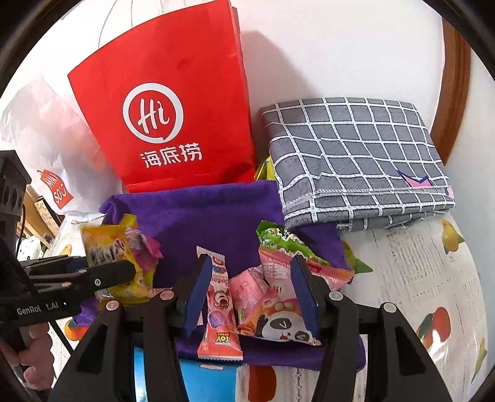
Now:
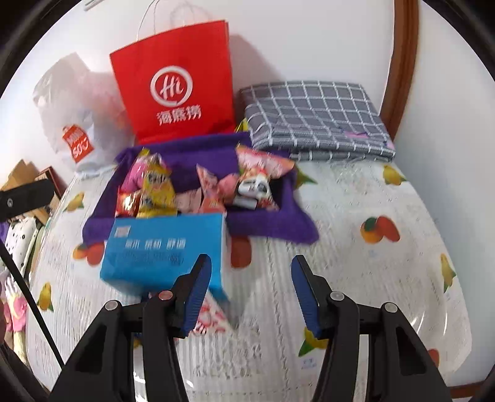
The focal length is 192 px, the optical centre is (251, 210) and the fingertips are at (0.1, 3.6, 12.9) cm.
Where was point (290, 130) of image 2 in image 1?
[341, 188]
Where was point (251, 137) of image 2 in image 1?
[280, 196]
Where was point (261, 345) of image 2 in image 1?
out of view
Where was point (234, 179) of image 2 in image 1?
[254, 281]
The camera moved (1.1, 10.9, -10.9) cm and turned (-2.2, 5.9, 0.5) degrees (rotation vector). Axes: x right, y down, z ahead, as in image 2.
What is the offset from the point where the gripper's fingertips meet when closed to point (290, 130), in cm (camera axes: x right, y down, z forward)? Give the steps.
Match in image 1: (341, 188)
Lens distortion: too large to triangulate
Depth by eye ≈ 31.6 cm
Right of the camera ≈ 7.0 cm
Down from the camera ≈ -14.3 cm
Offset = (right, down, depth) - fingertips = (7.0, -14.3, 31.6) - (0.1, 3.6, 12.9) = (6.9, -17.9, 18.7) cm
If I closed now, would that point be between the fingertips? no
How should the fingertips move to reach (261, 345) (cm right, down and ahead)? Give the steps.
Match in image 1: out of view, so can't triangulate
Depth by eye ≈ 16.6 cm
Right of the camera ≈ 1.1 cm
Down from the camera ≈ 14.4 cm
Offset = (right, down, depth) - fingertips = (1.1, 14.4, 16.6) - (0.1, 3.6, 12.9) = (1.0, 10.8, 3.7) cm
If I closed now, would that point be between the fingertips? no
